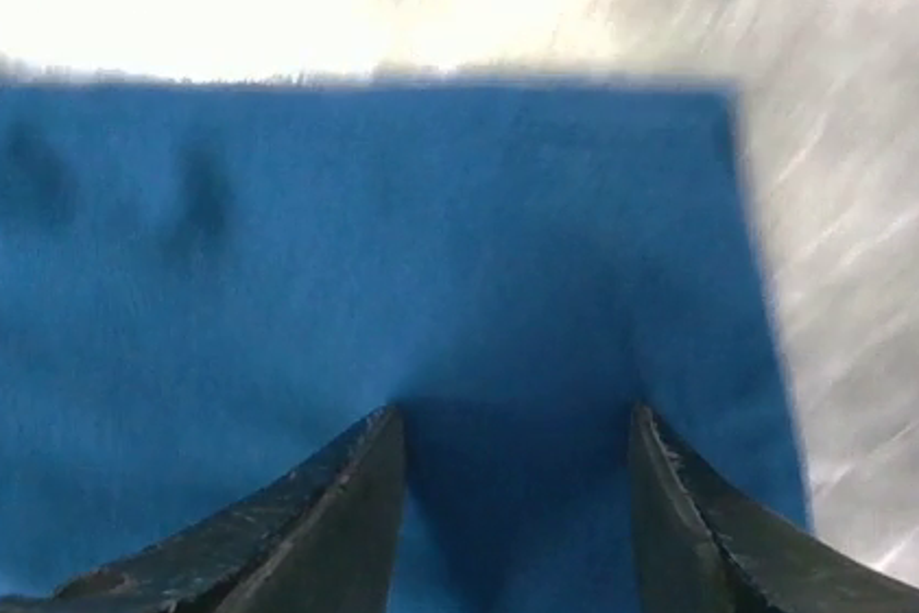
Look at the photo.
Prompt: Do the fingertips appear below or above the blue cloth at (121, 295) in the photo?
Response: The fingertips appear below the blue cloth at (121, 295) in the photo.

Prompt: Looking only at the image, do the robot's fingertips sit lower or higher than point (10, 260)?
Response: The robot's fingertips are lower in the image.

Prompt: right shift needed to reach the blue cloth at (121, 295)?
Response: no

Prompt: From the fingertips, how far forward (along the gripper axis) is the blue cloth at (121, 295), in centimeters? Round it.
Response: Moving straight along its axis, the tool tip reaches the level of the blue cloth at (121, 295) after 1 cm.

